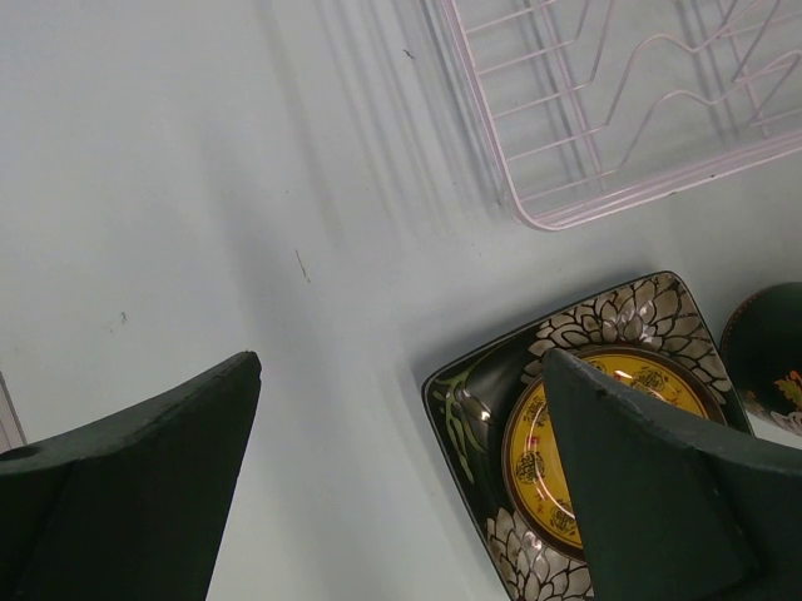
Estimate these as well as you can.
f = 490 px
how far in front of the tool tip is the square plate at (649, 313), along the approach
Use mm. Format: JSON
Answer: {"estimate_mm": 122}
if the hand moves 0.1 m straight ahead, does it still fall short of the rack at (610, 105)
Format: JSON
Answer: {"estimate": true}
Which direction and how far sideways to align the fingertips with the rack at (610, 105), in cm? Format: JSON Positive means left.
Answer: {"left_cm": -14.9}
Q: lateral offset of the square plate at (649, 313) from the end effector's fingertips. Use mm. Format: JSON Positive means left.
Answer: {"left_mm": -167}
